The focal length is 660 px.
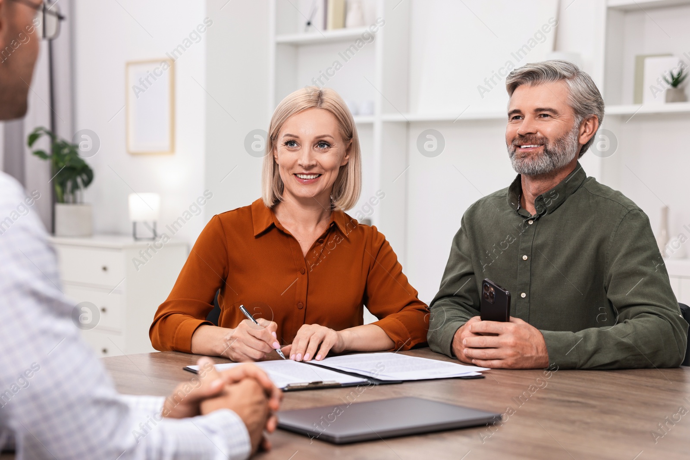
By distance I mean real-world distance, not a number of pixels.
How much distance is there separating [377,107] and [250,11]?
1.15 metres

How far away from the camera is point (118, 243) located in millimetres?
3893

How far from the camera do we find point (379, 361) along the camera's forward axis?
1561 mm

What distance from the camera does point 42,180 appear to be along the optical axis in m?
4.66

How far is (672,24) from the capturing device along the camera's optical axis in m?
3.32

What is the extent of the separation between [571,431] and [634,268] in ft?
2.74

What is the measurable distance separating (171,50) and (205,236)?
8.95 feet

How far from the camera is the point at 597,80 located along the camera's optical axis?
10.9ft

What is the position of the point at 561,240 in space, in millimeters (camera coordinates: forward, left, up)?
(1947, -634, -32)

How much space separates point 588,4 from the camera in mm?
3492

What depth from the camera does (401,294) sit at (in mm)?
2014

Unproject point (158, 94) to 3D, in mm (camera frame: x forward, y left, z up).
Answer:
(4352, 1221, 887)

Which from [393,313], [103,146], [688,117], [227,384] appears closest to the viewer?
[227,384]

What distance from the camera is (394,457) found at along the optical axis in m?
0.90

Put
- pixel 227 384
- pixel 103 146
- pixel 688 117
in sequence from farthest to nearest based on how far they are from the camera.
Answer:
1. pixel 103 146
2. pixel 688 117
3. pixel 227 384

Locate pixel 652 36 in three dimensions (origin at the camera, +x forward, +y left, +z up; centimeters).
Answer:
(338, -156, 98)

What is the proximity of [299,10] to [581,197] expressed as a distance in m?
3.16

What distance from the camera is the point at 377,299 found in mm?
2029

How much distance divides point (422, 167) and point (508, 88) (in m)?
2.00

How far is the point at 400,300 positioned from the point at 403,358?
38 cm

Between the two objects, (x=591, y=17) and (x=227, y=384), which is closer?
(x=227, y=384)

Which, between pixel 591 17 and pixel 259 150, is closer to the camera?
pixel 591 17

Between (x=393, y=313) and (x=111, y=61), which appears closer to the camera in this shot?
(x=393, y=313)
